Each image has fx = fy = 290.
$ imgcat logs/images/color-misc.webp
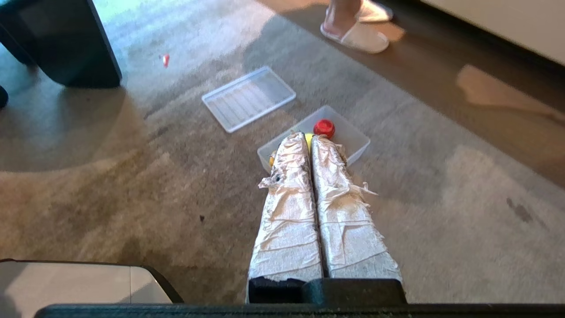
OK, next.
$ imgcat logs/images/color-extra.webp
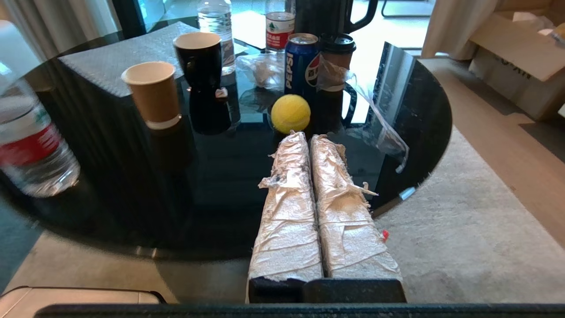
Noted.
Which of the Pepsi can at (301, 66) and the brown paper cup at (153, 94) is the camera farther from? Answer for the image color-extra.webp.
the Pepsi can
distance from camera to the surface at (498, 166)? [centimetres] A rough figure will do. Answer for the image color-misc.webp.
84 centimeters
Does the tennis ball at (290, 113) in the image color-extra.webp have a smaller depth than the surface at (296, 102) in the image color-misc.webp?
yes
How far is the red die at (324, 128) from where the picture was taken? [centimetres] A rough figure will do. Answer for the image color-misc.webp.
84 centimeters
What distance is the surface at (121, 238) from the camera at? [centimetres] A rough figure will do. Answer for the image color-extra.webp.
34 centimeters
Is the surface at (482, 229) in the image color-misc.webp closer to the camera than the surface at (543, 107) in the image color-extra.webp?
yes
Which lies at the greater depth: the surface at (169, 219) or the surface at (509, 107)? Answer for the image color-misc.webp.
the surface at (509, 107)
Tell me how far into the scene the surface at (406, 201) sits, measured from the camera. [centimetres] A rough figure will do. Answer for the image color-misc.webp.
77 centimeters
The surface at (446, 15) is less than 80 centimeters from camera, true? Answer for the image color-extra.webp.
no
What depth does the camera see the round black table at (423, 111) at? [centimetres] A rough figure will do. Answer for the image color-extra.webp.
56 centimeters
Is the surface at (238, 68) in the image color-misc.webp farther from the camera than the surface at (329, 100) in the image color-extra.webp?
yes
